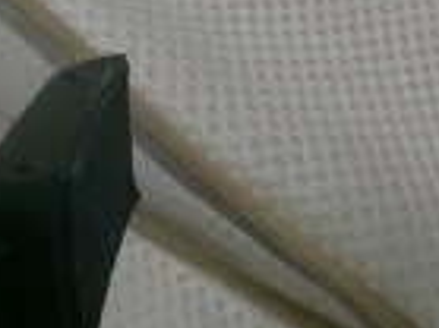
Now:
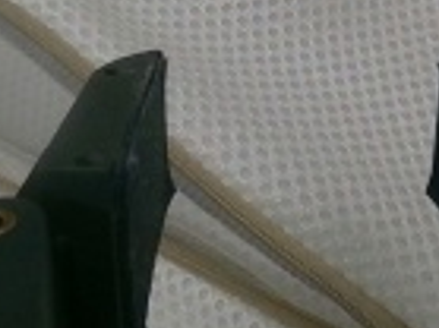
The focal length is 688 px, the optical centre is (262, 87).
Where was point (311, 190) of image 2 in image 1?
[308, 169]
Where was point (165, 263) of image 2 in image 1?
[141, 242]
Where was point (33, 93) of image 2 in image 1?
out of view
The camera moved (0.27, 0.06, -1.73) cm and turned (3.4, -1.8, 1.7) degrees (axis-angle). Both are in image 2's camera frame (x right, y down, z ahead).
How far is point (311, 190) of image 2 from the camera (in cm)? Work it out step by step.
Match in image 1: (308, 169)
Lens distortion: small
With the camera's turn undone = (308, 169) rotated by (-3.4, 1.8, -1.7) degrees = (333, 209)
Parallax in x = 333 - 311 = 22 px
Pixels from centre = 333 - 262 = 71 px
Depth = (focal length · move right - pixels from centre · move ahead) / parallax = (688 · 0.27 - 71 · (-1.73)) / 22 = (185.76 - (-122.83)) / 22 = 308.59 / 22 = 14.0 cm
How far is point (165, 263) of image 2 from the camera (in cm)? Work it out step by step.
Match in image 1: (141, 242)
Lens distortion: small
With the camera's turn undone = (141, 242) rotated by (-3.4, 1.8, -1.7) degrees = (167, 288)
Parallax in y = 288 - 263 = 25 px
Pixels from centre = 288 - 87 = 201 px
Depth = (focal length · move down - pixels from centre · move ahead) / parallax = (688 · 0.06 - 201 · (-1.73)) / 25 = (41.28 - (-347.73)) / 25 = 389.01 / 25 = 15.6 cm
